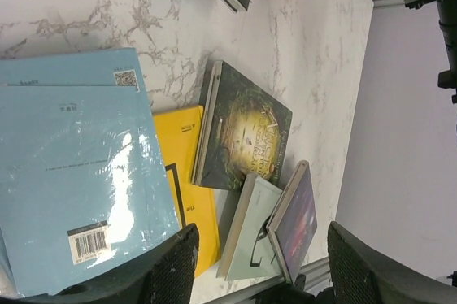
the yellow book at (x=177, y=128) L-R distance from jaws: 9 cm to the left.
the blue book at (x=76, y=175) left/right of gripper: Left.
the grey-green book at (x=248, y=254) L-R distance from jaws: 2 cm to the left.
